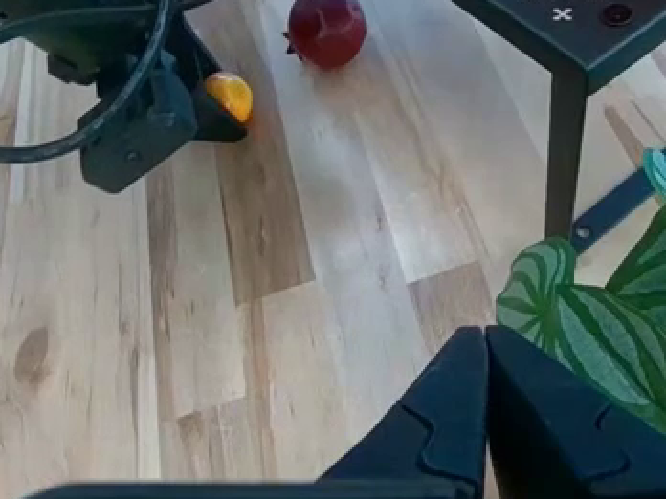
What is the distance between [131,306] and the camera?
0.35m

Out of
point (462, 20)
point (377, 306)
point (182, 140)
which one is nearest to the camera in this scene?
point (182, 140)

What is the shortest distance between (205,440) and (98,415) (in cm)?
5.9

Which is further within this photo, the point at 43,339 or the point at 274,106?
the point at 274,106

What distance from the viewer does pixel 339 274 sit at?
327 millimetres

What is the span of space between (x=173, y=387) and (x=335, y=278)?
0.10m

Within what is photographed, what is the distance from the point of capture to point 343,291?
1.054 ft

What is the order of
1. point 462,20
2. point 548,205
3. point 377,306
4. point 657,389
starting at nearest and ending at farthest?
point 657,389 → point 548,205 → point 377,306 → point 462,20

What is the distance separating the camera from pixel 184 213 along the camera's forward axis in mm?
376

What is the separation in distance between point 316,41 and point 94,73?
0.13m

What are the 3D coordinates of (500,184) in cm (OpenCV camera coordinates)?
(9.1, -3.5, 32.8)

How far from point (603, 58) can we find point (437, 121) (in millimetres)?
185

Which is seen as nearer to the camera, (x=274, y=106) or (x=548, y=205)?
(x=548, y=205)

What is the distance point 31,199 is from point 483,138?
10.94 inches

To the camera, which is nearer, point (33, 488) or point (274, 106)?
point (33, 488)

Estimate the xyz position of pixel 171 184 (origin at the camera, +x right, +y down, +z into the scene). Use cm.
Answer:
(-9.4, -3.9, 39.0)

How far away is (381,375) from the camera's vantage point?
11.53 inches

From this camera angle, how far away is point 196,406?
12.28 inches

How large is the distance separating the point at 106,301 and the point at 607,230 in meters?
0.27

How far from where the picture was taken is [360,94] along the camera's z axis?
389mm

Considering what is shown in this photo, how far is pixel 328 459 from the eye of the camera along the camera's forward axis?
0.28 m

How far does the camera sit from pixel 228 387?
0.31 meters

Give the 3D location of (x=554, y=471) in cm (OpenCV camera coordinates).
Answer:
(2.3, 2.4, 6.3)
